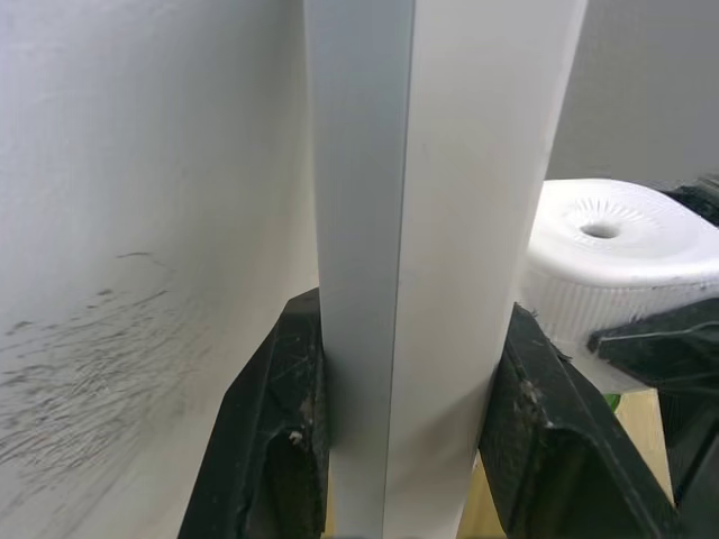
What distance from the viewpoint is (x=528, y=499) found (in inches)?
2.48

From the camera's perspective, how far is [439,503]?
86 millimetres

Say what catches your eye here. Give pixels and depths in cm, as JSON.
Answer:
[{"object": "heater", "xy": [617, 258], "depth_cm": 10.7}]

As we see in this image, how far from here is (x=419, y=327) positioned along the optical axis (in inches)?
2.43

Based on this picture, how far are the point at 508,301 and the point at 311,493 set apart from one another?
0.132ft

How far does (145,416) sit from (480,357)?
0.092m

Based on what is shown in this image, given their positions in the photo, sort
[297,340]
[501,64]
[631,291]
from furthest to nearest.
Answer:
[631,291] > [297,340] > [501,64]

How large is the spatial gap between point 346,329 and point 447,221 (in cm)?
2.2

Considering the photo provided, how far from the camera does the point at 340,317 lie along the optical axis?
64mm

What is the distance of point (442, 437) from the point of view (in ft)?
0.242

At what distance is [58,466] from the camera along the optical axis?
96 millimetres

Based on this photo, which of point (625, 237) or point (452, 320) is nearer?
point (452, 320)

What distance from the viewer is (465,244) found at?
5.7cm

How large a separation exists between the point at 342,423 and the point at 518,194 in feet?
0.154

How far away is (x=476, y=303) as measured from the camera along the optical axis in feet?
0.201

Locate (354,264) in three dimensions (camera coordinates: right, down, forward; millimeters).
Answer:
(0, -1, 60)

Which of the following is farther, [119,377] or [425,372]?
[119,377]

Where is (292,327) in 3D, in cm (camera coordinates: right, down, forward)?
(-1.1, 1.0, 7.3)
